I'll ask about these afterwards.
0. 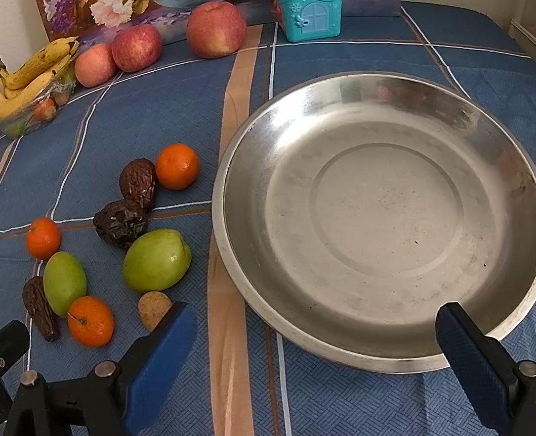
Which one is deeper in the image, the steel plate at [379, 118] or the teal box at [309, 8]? teal box
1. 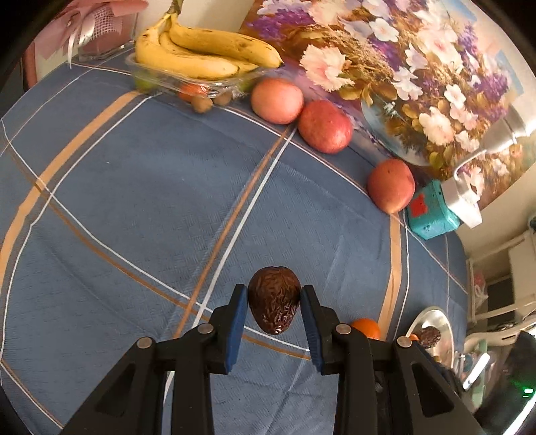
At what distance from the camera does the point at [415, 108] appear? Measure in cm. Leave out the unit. 21.3
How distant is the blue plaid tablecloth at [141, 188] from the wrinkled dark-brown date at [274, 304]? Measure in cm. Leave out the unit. 15.3
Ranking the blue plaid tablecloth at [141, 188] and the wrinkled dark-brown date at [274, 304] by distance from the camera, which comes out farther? blue plaid tablecloth
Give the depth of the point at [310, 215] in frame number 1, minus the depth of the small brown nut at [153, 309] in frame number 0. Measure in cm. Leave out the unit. 4.3
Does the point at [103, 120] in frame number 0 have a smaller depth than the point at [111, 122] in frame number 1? no
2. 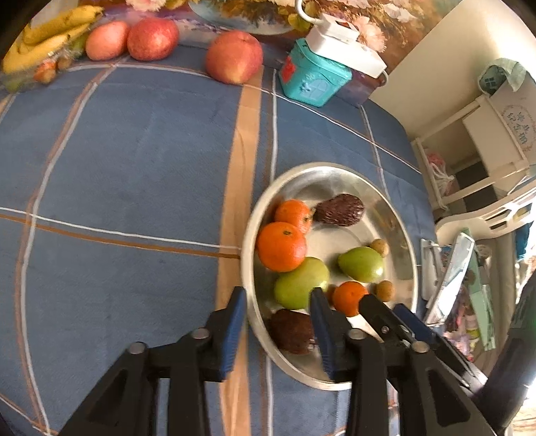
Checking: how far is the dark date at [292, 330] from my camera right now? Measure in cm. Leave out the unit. 14.3
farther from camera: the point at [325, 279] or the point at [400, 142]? point at [400, 142]
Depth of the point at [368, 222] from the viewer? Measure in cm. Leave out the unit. 25.7
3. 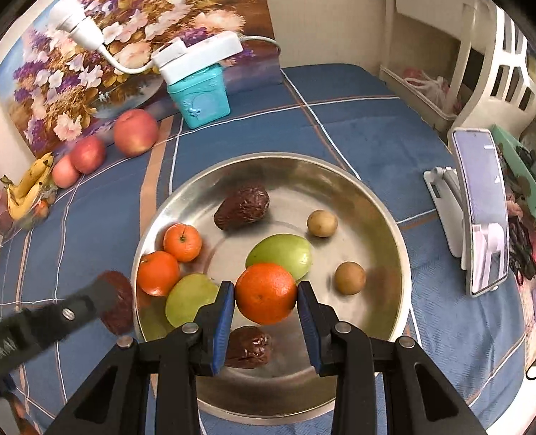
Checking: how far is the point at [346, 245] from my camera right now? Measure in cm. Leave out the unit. 18.3
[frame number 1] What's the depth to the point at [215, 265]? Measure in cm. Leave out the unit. 16.3
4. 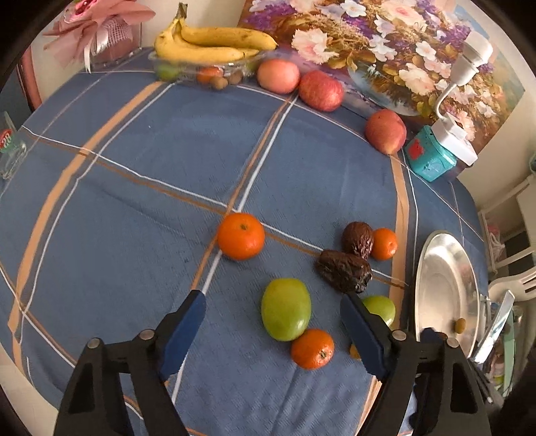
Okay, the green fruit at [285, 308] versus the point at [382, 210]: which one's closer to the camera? green fruit at [285, 308]
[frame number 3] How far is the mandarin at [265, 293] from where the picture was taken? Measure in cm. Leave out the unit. 10.9
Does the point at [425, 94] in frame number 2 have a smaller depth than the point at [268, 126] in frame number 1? no
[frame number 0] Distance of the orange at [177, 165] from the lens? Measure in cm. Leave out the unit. 22.1
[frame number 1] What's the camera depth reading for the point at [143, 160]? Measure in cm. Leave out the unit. 16.6
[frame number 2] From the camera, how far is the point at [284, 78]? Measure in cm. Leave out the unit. 27.8
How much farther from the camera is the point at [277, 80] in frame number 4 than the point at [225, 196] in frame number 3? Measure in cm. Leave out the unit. 4.2
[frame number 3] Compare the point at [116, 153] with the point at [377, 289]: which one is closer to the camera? point at [377, 289]
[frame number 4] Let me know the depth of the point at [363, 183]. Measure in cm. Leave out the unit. 24.6
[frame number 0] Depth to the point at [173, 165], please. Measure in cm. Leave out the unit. 22.1
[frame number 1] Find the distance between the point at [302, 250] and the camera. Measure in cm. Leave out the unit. 19.7
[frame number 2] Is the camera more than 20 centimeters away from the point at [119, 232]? no
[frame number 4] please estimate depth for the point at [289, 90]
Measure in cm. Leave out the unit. 28.0
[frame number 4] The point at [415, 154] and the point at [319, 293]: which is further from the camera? point at [415, 154]
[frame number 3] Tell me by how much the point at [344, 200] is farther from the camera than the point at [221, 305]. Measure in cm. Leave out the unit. 9.4
